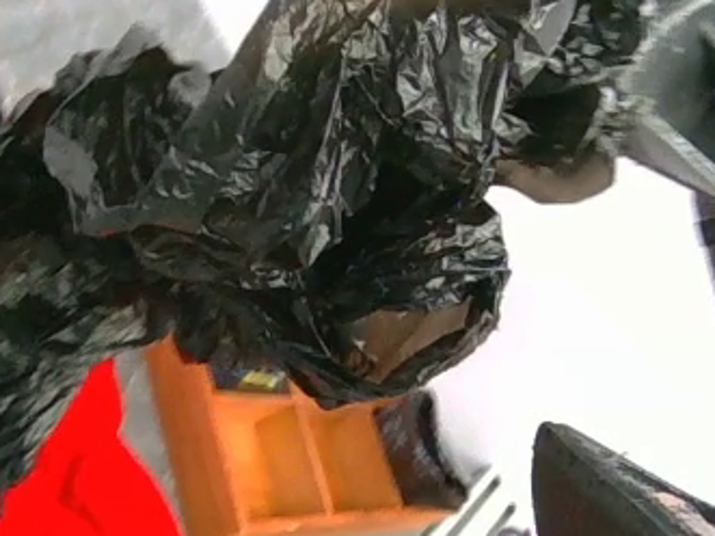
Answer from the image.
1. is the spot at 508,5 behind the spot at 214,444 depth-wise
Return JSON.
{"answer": false}
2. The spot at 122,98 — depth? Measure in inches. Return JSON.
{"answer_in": 7.6}
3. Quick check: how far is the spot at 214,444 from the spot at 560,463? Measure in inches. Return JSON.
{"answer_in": 18.0}
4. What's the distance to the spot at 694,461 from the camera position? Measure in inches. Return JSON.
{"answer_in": 32.6}
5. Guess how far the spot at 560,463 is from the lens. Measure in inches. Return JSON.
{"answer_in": 5.3}
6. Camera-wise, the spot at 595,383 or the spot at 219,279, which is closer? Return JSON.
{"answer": "spot at 219,279"}
